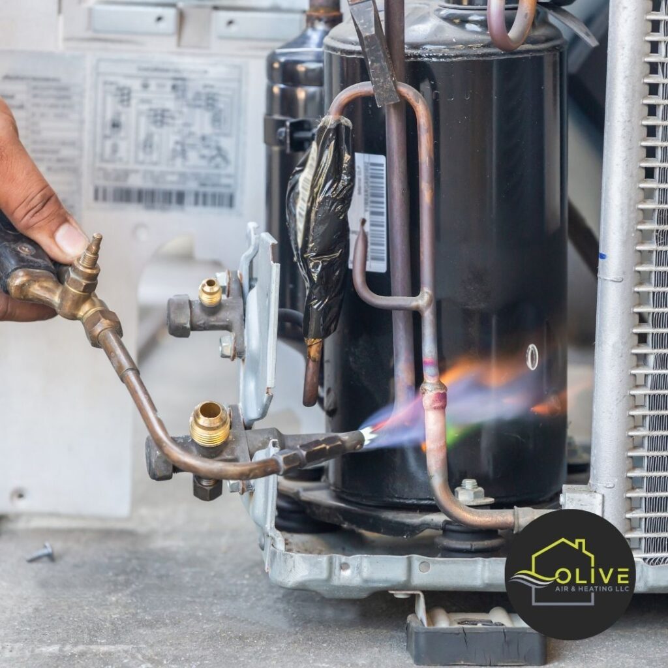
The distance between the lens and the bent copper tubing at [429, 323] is 75.4 centimetres.
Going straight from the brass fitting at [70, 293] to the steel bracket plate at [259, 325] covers 9.3 centimetres.
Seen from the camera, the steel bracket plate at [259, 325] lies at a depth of 78.6 centimetres.
